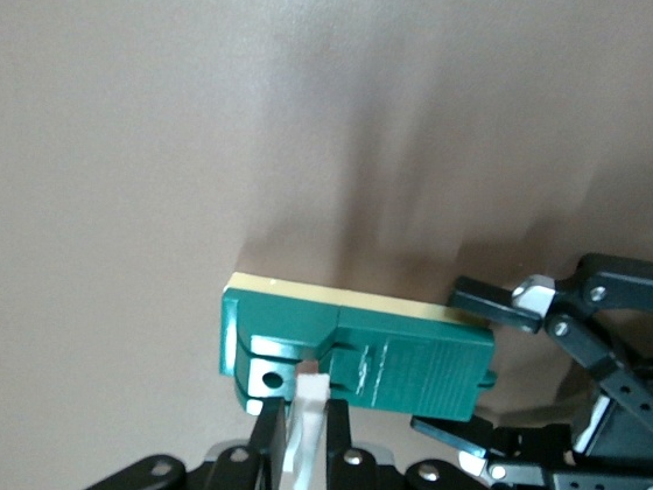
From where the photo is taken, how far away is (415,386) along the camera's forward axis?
0.633 feet

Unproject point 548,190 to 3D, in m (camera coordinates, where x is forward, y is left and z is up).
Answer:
(0.190, -0.092, 0.022)

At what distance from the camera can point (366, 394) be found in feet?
0.637

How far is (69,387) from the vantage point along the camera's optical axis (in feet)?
0.796

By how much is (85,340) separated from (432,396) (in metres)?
0.177

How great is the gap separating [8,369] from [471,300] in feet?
0.809

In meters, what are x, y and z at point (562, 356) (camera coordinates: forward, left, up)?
(0.215, -0.112, -0.053)

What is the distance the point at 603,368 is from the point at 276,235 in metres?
0.140

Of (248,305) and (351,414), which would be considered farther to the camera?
(351,414)

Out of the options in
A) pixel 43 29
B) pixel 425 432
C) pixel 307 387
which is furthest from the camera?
pixel 425 432

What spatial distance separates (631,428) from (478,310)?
7.1 centimetres

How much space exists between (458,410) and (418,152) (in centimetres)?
11.3

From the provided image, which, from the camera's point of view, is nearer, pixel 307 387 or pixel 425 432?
pixel 307 387

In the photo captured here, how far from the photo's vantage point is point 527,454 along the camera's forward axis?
199 mm

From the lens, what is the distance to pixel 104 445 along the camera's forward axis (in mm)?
255

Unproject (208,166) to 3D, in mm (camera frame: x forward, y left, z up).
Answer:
(196, 51, 34)

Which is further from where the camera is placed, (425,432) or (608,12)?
(425,432)

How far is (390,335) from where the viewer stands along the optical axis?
185 mm

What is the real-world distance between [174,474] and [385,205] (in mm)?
131

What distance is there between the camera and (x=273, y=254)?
208 millimetres

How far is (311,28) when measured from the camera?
175 millimetres

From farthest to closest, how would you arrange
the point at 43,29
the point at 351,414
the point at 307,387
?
1. the point at 351,414
2. the point at 43,29
3. the point at 307,387

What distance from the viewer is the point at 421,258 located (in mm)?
203
